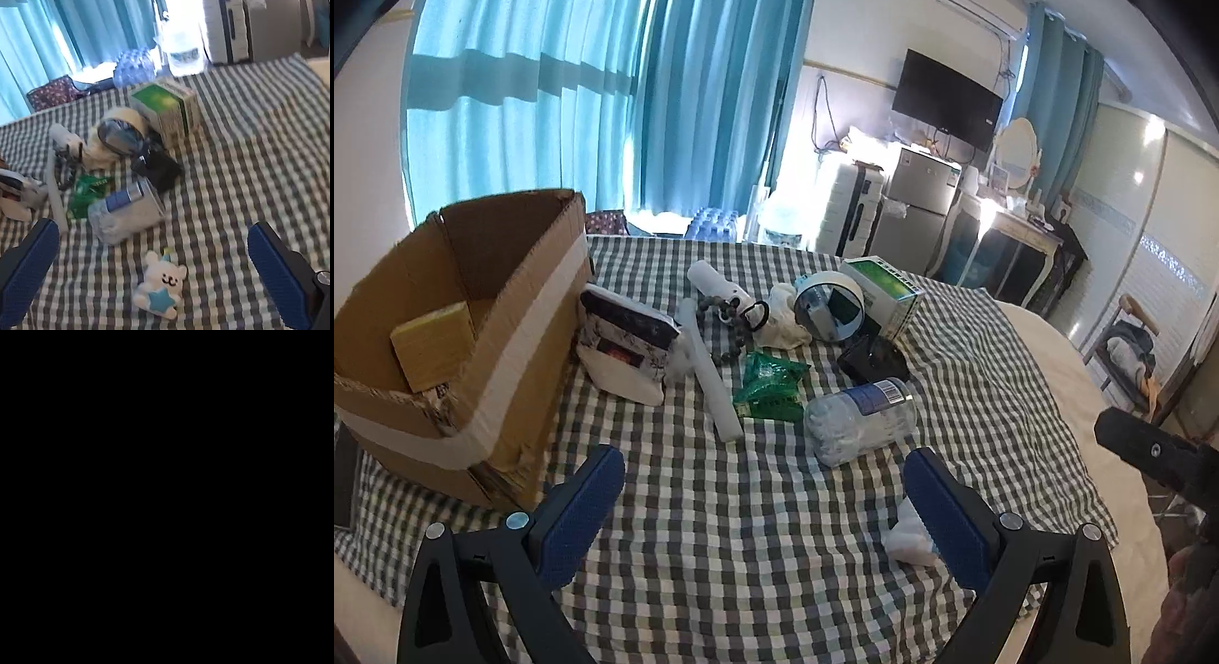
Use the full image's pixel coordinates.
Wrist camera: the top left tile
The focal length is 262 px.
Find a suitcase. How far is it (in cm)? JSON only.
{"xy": [221, 19], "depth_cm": 144.5}
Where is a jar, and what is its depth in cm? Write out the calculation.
Pixel: (124, 211)
Opposite edges: (114, 191), (135, 233)
Size in the image = √((135 - 114)² + (233 - 191)²) = 47 px
True size ≈ 5.7 cm
Depth = focal length · true size / size in the image = 262 · 5.7 / 47 = 31.8 cm
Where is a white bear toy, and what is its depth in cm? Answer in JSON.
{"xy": [161, 283], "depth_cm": 24.2}
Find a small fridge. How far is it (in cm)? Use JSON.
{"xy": [271, 1], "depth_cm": 133.3}
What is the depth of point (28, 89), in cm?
156.3
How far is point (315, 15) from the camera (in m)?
1.55
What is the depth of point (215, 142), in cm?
38.8
